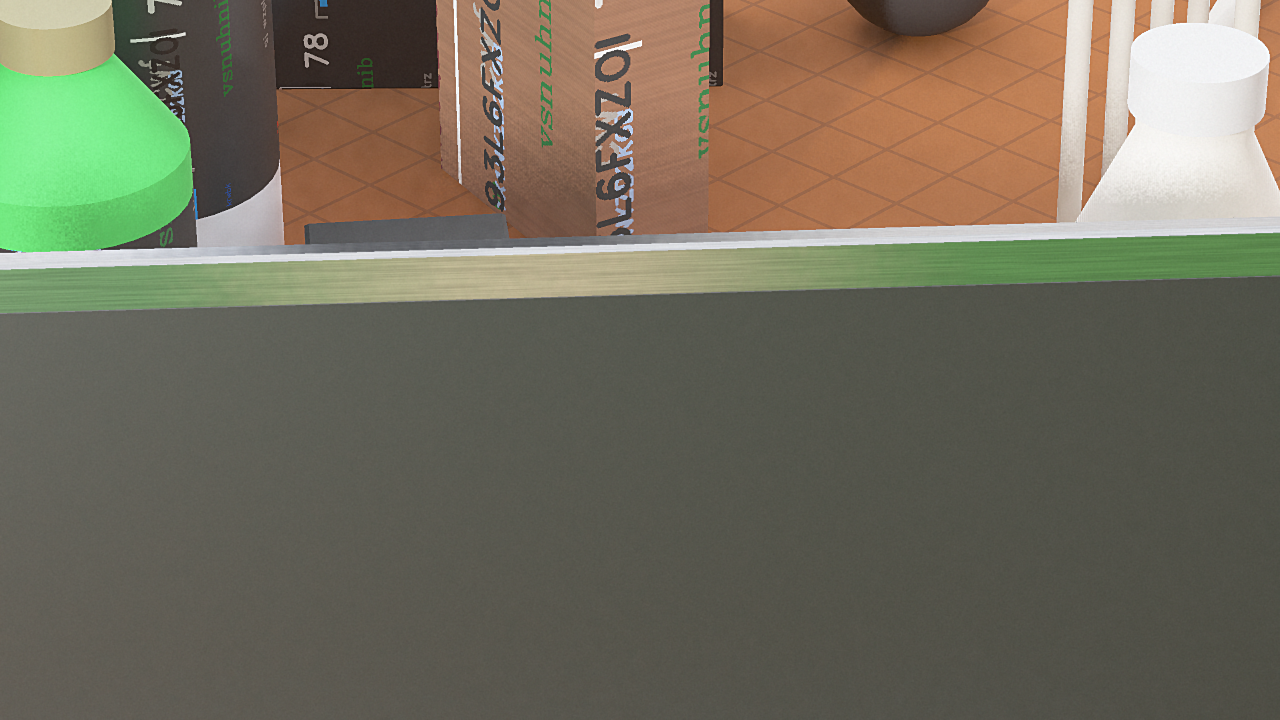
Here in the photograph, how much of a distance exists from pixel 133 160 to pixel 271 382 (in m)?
0.310

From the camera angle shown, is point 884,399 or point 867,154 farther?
point 867,154

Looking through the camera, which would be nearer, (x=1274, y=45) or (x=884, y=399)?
(x=884, y=399)

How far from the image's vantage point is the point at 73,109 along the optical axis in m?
1.011

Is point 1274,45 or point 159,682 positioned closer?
point 159,682

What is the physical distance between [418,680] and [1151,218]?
22.8 centimetres

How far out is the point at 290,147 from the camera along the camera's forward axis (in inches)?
48.73

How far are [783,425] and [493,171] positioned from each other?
0.478m

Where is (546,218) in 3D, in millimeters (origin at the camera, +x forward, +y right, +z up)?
(1171, -27, 41)

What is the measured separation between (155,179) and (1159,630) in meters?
0.366

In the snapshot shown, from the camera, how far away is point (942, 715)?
74.4cm

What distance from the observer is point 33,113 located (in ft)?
3.316

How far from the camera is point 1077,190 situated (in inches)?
44.54

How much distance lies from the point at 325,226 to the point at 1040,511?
42.6 centimetres

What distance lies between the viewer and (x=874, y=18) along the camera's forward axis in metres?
1.288

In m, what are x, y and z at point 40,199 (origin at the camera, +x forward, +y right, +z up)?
(1.008, -0.150, 0.040)

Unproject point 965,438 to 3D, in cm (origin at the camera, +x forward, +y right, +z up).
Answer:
(72.8, 5.9, -1.4)

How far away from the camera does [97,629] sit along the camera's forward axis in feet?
2.396

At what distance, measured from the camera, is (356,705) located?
29.03 inches

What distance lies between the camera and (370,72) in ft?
4.162

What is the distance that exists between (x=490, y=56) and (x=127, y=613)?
46.7 centimetres
